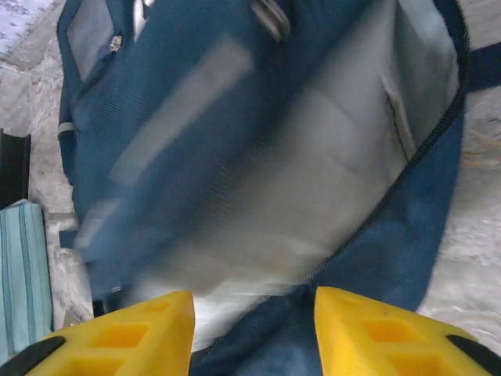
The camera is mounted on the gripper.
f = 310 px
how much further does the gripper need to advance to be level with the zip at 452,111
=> About 103 mm
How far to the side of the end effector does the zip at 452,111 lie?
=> Right 113 mm
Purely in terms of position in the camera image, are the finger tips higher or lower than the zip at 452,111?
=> Lower
